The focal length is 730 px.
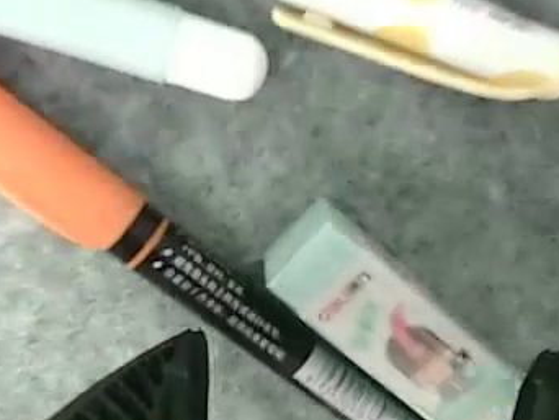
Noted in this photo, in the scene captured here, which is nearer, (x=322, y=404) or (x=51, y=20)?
(x=51, y=20)

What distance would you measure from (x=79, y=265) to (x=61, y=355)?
20 mm

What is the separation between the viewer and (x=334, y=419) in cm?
14.9

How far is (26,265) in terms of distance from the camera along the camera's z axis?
0.447ft

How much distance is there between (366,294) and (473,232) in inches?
0.95

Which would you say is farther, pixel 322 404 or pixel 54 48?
pixel 322 404

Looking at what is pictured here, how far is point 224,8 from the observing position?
0.12m

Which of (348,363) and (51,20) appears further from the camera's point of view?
(348,363)

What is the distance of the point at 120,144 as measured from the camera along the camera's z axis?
130 millimetres

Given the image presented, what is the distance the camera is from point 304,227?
0.13 meters

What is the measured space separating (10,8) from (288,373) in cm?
7.9

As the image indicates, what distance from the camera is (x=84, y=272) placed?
0.14 metres

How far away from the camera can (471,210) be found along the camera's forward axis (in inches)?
5.34

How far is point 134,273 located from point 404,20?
0.216 ft

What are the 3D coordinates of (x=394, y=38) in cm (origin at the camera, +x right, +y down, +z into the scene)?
(1.8, -2.7, 11.9)

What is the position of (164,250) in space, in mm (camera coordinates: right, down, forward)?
(-20, 7, 128)

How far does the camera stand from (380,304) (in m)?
0.13

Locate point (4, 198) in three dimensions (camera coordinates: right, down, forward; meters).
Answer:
(-0.049, -0.002, 0.132)

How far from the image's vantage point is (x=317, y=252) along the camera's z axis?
0.419 ft

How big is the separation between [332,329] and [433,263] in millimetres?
24
